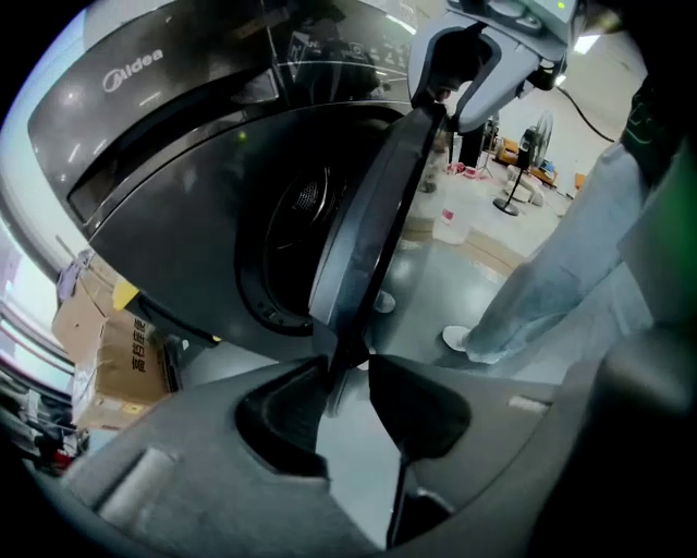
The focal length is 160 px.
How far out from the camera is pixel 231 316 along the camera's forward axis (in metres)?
0.203

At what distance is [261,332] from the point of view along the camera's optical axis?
0.263 m

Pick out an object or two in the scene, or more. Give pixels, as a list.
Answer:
- washer (143, 143)

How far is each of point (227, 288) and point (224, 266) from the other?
0.031 m

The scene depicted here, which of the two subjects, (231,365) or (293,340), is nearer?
(293,340)

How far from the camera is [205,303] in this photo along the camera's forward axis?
0.541ft

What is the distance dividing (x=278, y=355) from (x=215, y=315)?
0.202m

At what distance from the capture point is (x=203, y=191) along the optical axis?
0.112 m

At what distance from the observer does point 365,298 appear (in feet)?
0.323

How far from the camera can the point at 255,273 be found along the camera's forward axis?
19.8 cm

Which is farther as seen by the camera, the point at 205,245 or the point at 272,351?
the point at 272,351

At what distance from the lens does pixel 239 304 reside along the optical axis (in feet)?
0.663

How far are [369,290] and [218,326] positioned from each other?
0.756 ft

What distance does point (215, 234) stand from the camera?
0.458 ft

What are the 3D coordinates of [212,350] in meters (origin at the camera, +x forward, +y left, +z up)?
(0.675, 0.702, -0.385)

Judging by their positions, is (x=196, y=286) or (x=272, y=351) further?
(x=272, y=351)

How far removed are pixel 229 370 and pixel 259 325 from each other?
0.673m

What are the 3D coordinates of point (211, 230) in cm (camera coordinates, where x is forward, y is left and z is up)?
(13.5, 13.7, 4.7)
